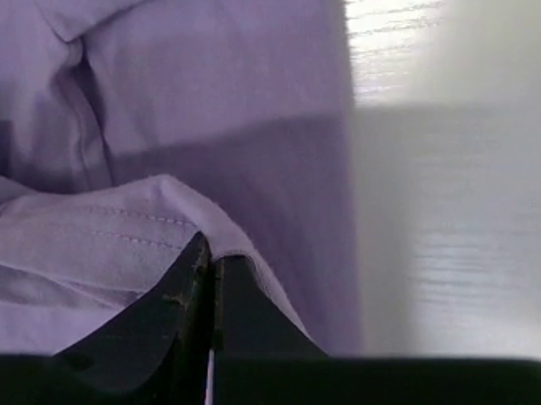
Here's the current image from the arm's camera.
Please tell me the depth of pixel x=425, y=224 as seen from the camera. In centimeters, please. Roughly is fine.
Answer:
Approximately 20 cm.
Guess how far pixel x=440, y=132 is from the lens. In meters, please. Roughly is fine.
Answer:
Roughly 0.18 m.
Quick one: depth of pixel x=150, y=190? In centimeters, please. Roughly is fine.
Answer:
Depth: 19 cm.
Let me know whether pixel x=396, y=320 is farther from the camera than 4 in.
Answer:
yes
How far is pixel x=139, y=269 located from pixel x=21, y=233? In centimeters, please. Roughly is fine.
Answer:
They're about 5 cm apart.
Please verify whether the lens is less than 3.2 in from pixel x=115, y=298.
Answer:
no
